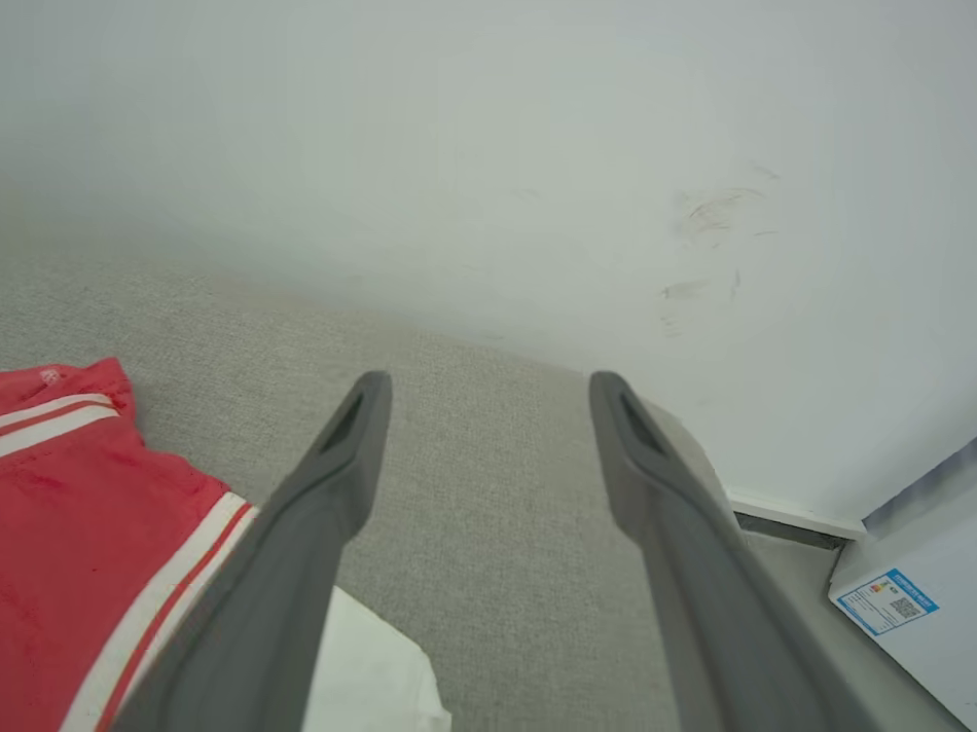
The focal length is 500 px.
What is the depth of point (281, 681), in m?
0.061
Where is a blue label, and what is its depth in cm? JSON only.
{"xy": [892, 599], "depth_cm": 71.3}
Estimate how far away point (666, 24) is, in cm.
39.8
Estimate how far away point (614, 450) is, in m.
0.089
